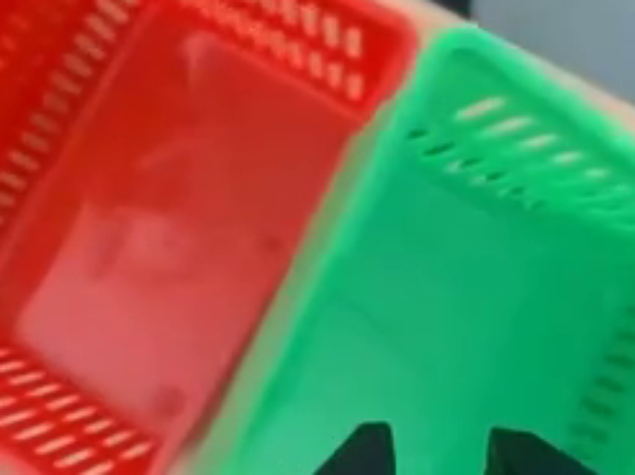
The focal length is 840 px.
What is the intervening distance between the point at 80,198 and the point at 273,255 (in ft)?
0.238

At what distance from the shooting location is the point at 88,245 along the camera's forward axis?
0.289 metres

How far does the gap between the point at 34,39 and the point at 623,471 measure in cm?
22.3

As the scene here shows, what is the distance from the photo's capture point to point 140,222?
0.948 feet

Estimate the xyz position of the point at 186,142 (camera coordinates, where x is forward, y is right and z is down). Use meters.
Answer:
(0.294, -0.045, -0.032)

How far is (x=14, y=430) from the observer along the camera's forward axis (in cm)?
23.2

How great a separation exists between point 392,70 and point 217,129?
74 millimetres

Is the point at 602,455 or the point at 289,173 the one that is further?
the point at 289,173

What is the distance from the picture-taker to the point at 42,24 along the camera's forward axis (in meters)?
0.275

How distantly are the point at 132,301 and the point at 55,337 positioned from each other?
1.13 inches

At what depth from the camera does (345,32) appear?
0.247 metres

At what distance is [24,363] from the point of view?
0.904 feet

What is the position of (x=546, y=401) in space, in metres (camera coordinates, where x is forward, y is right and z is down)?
(0.244, 0.070, 0.050)

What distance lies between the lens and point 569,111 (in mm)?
170

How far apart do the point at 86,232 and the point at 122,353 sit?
0.045 metres

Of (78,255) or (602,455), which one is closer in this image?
(602,455)

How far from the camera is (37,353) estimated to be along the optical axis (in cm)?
28.1

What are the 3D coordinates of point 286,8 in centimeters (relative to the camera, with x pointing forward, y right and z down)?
(25.5, -0.9, -6.8)

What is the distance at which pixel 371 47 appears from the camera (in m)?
0.248

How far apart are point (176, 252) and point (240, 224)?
0.024 m
